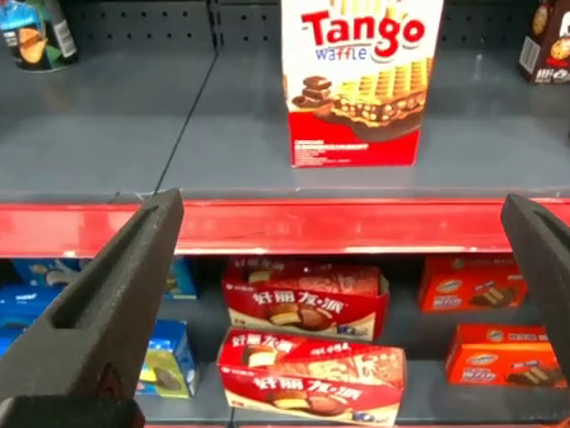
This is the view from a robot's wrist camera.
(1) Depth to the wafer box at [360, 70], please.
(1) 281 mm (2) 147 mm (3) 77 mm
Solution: 1
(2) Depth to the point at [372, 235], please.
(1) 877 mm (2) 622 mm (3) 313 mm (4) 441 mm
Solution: 3
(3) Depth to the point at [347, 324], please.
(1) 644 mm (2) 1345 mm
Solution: 1
